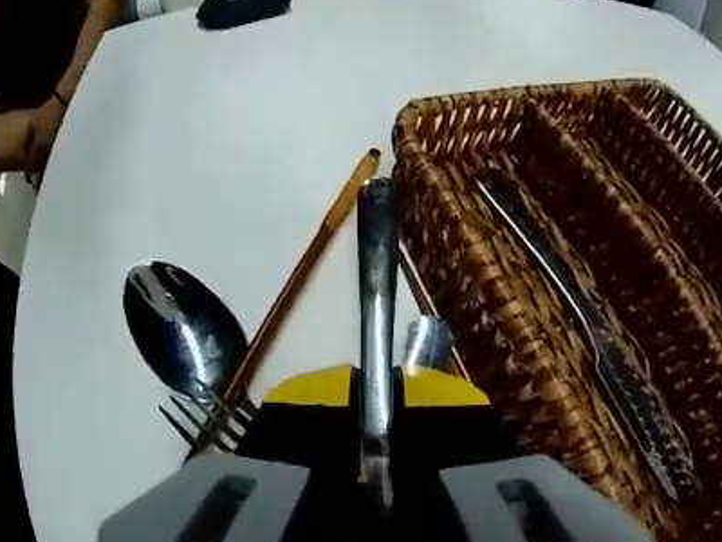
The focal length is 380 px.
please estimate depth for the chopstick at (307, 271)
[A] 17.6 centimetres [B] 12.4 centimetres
A
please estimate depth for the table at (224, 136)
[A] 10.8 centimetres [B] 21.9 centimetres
B
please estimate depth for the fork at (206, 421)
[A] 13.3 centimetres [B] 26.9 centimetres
A
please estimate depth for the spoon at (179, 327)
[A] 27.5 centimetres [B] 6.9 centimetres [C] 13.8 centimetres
C
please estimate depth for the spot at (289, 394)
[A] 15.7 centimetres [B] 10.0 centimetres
B
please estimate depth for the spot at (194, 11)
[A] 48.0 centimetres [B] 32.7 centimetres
B
